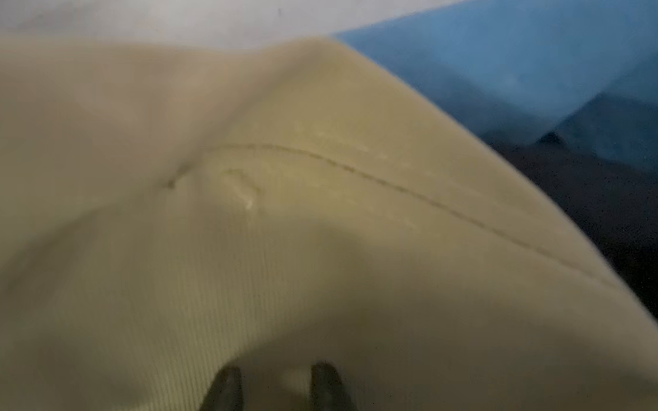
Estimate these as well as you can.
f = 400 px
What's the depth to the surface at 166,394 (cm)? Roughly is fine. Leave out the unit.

11

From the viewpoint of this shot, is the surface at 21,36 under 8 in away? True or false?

True

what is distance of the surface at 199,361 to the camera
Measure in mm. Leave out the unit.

105

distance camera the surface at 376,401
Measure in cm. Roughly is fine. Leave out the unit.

10

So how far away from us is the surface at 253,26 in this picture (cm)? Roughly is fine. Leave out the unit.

13

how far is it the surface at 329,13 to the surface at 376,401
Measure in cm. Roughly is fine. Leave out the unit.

10

